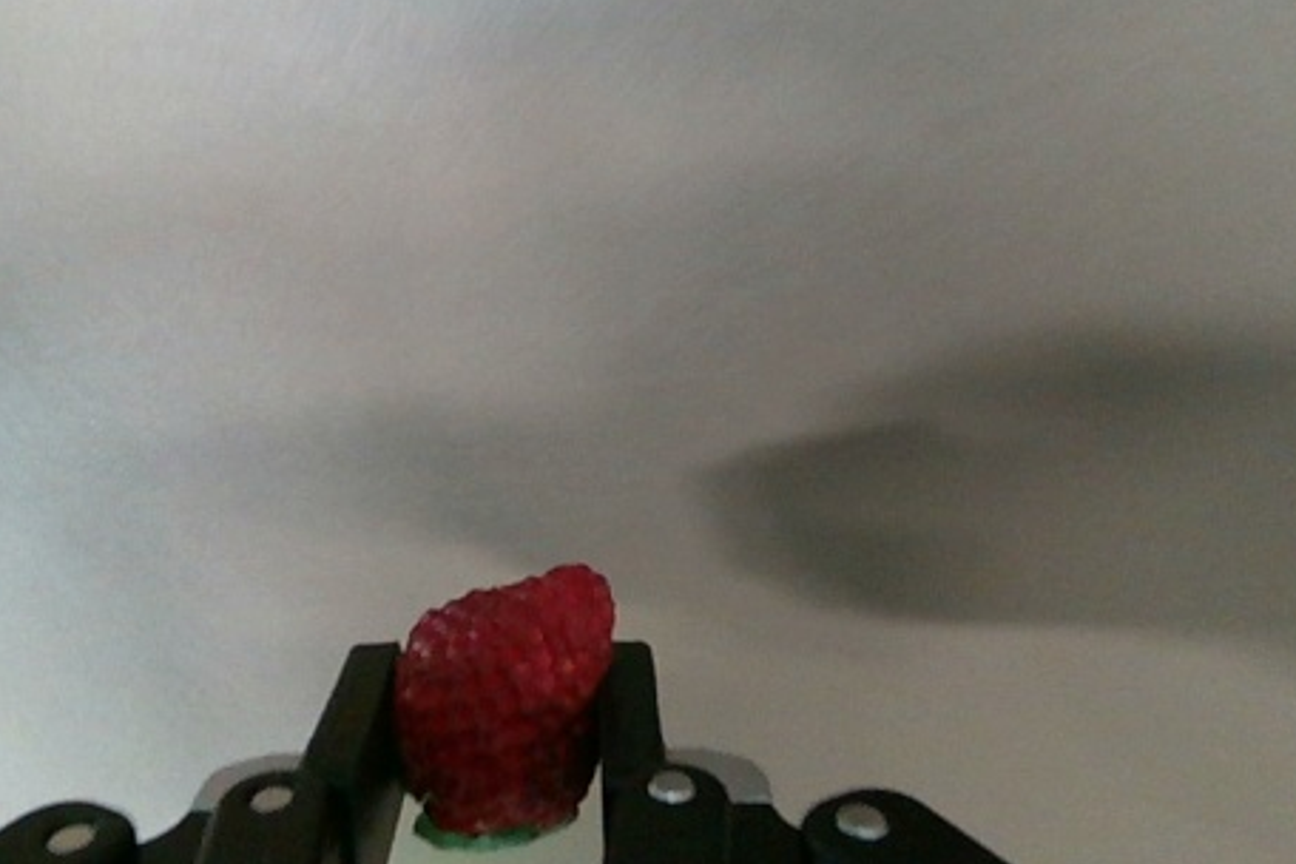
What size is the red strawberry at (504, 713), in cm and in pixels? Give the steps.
True size ≈ 3.0 cm
Edges: (504, 586), (504, 831)
Apparent size = 831 − 586 = 245 px
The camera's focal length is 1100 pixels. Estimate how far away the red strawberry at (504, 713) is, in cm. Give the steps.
Depth = focal length × true size ÷ apparent size = 1100 × 3.0 ÷ 245 = 13.5 cm
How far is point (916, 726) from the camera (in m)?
0.18
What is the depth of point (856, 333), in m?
0.16
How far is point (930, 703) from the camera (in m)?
0.18
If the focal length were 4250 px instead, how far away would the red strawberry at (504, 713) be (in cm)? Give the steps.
Depth = focal length × true size ÷ apparent size = 4250 × 3.0 ÷ 245 = 52.0 cm
